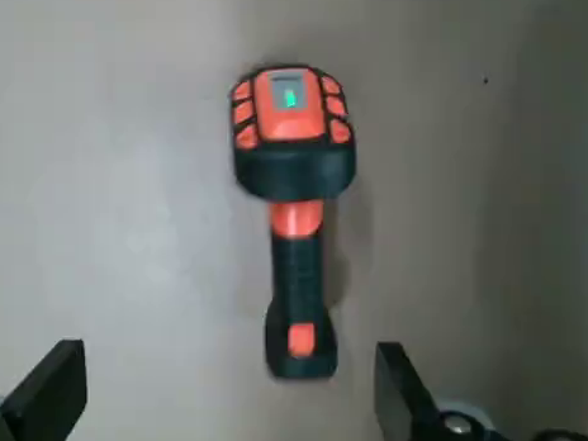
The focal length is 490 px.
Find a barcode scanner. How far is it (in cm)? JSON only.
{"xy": [292, 129], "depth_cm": 26.6}
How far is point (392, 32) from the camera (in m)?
0.325
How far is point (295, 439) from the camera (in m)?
0.409
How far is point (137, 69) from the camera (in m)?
0.332
